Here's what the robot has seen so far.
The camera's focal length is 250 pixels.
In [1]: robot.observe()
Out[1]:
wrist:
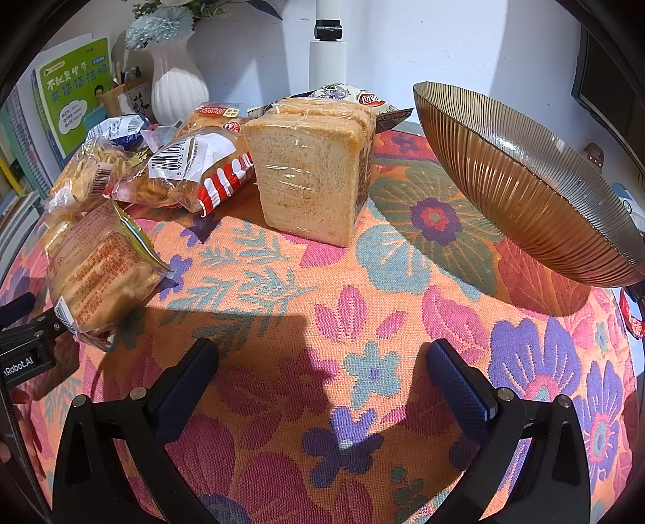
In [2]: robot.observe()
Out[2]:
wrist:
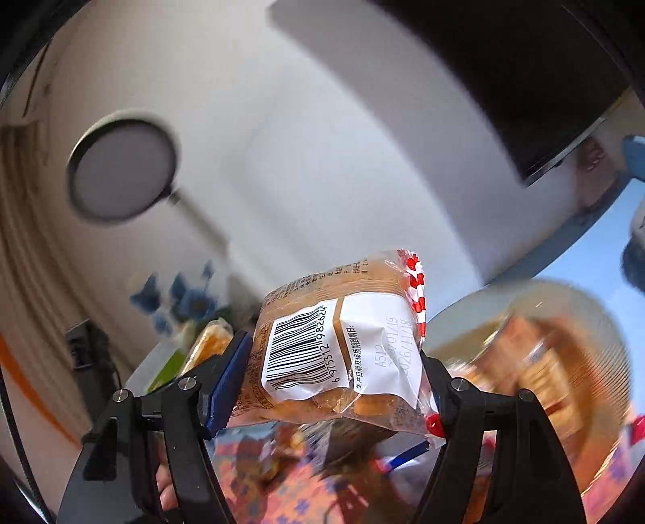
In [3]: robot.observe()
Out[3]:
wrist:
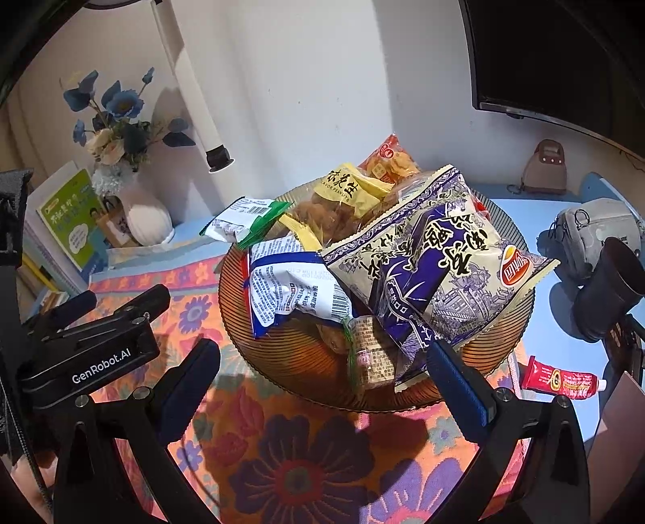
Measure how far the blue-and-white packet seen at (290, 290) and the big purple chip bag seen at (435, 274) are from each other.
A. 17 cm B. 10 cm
B
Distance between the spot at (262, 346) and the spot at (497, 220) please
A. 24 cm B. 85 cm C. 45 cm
A
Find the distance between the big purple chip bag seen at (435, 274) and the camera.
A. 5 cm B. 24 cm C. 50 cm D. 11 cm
D
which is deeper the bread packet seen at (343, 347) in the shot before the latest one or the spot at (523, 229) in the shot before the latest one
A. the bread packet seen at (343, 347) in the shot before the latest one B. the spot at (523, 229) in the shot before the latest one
B
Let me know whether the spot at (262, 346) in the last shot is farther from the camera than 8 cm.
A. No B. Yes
B
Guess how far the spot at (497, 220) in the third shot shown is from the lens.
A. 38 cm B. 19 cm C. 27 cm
B
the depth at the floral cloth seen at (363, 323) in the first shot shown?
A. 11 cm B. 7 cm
A
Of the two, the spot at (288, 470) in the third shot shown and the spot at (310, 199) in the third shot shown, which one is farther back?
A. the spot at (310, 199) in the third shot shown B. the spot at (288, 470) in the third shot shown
A
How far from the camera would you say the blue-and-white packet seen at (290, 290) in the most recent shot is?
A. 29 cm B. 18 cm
B
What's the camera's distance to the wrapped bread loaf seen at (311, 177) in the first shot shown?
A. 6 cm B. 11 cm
B
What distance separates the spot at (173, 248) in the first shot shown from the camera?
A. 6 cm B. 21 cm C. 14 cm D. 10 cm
C
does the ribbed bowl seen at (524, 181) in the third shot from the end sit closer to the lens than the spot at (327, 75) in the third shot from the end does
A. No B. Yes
B
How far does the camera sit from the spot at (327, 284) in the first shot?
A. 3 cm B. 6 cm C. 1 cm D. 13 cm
D
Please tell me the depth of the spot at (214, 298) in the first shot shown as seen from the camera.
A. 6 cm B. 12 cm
B
